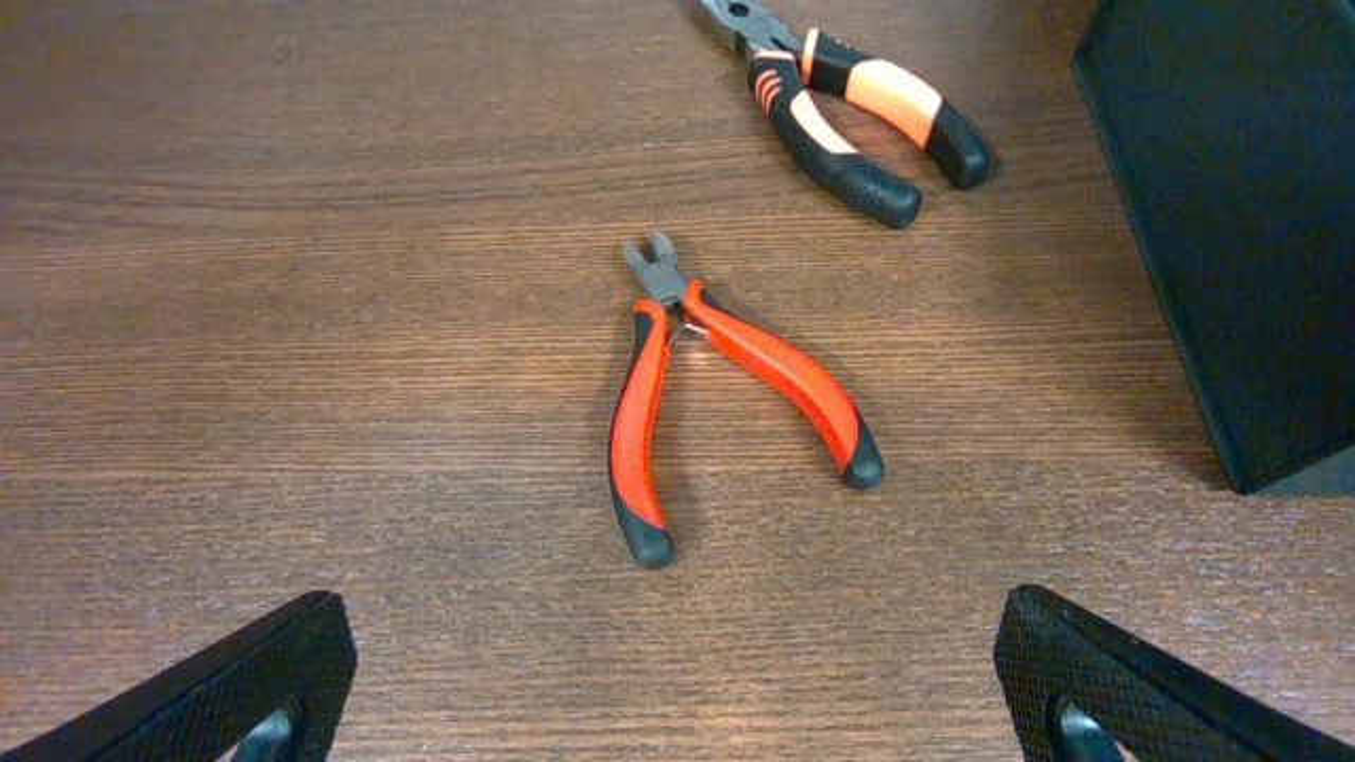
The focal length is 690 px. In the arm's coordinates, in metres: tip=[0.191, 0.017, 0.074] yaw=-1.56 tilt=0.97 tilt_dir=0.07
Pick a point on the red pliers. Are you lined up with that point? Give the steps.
Red pliers: pixel (769, 358)
Where the gripper would land, going straight down: (701, 688)
Gap right in the picture ≈ 0.021 m
Gap up in the picture ≈ 0.088 m
Picture right, in the arm's axes = (cos(yaw), sin(yaw)) = (cos(-1.56), sin(-1.56)) = (0.011, -1.000)
Picture up, in the arm's axes = (-sin(yaw), cos(yaw)) = (1.000, 0.011)
Move = gap right × picture right + gap up × picture up = 0.021 × (0.011, -1.000) + 0.088 × (1.000, 0.011) = (0.088, -0.020) m
New position = tip + move = (0.191, 0.017) + (0.088, -0.020) = (0.279, -0.003) m
Length of the move = √(0.088² + (-0.020)²) = 0.090 m
Lined up (within 0.02 m)? 0.090 ≥ 0.02, so no
